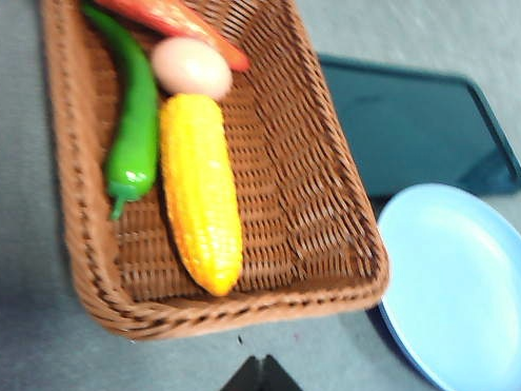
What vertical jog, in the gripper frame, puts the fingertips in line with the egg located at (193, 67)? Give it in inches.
For the arm to point straight at the egg located at (193, 67), its up/down shift in the gripper frame is 3.0 in up.
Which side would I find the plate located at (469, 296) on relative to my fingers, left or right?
From what I can see, right.
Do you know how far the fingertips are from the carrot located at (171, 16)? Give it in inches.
Roughly 12.1 in.
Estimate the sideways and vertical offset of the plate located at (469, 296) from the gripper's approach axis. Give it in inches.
The alignment correction needed for the plate located at (469, 296) in the gripper's frame is 7.3 in to the right and 4.5 in down.
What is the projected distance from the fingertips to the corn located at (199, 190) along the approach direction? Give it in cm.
I'd say 18.0 cm.
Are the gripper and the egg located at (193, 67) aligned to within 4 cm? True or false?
False
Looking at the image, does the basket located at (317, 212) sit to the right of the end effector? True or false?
True
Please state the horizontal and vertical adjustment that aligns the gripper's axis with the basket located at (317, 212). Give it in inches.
To line the gripper up with the basket located at (317, 212) in its own frame, it should move 1.6 in to the right and 0.9 in down.
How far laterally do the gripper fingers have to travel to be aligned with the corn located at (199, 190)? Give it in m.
Something like 0.039 m to the left.
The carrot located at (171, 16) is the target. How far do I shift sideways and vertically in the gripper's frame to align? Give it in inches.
Shift 2.6 in to the left and 4.3 in up.
